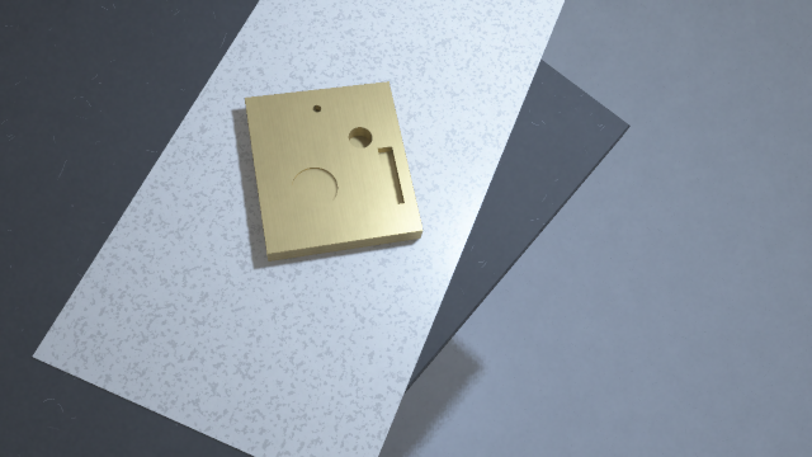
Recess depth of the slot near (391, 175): 11mm
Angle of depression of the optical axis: 67°
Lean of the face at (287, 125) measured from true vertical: 90°
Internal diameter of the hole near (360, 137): 26mm
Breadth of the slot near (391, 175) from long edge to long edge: 16mm
